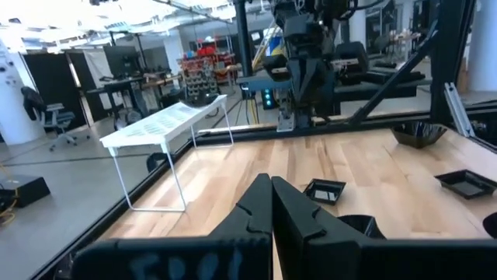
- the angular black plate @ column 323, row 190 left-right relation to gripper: Right
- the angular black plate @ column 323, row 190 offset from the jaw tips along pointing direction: 27.5 cm
